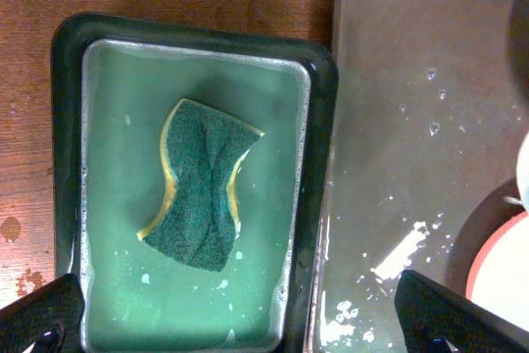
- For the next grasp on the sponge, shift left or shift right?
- Left
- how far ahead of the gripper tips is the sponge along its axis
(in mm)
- 139 millimeters
